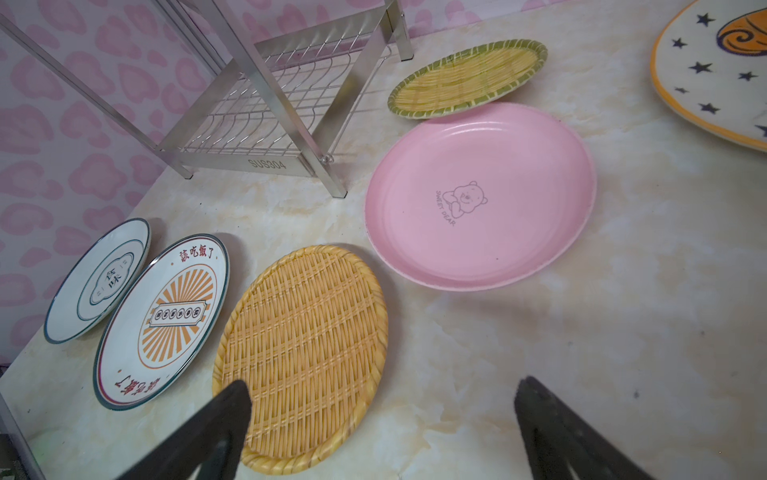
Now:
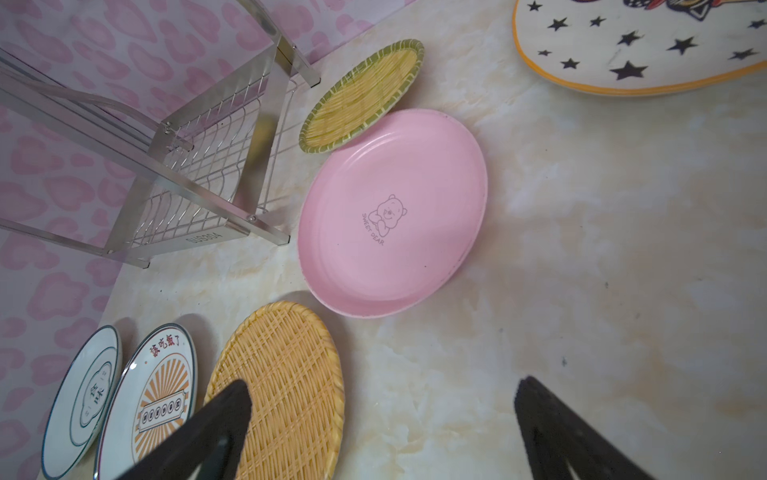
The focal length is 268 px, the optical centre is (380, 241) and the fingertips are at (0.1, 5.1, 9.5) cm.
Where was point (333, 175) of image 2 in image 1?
[415, 145]
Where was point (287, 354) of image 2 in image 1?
[326, 298]
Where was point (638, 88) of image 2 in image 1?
out of view
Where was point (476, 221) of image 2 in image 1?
[570, 232]
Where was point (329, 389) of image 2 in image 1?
[369, 343]
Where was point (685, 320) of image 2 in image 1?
out of view
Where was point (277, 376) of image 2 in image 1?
[310, 316]
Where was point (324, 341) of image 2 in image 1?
[375, 296]
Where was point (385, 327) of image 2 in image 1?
[438, 305]
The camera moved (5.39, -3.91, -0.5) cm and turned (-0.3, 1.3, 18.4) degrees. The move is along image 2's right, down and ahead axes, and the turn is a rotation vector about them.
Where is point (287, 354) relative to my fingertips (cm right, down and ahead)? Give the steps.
In image 1: (326, 298)
Lens distortion: small
Corrected for the turn = (326, 298) rotated by (0.3, -1.3, -18.4) degrees = (340, 312)
Parallax in x = 340 − 287 = 53 px
Pixels from centre = 340 − 380 = -40 px
Depth = (focal length × move right − pixels from centre × move ahead) ÷ parallax = (268 × 5.39 − (-40) × (-0.5)) ÷ 53 = (1444.52 − 20) ÷ 53 = 1424.52 ÷ 53 = 26.9 cm
Right of the camera ≈ -9.3 cm
Down from the camera ≈ 10.5 cm
From the fingertips = (right, down, depth) − fingertips = (-9.3, 10.5, 26.9) − (0.1, 5.1, 9.5) = (-9.4, 5.4, 17.4) cm
Between the fingers? no
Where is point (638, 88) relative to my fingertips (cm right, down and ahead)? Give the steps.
In image 1: out of view, so can't triangulate
Estimated depth ≈ 18.3 cm
Right of the camera ≈ 17.6 cm
Down from the camera ≈ -9.8 cm
From the fingertips = (right, down, depth) − fingertips = (17.6, -9.8, 18.3) − (0.1, 5.1, 9.5) = (17.5, -14.9, 8.8) cm
Between the fingers? no
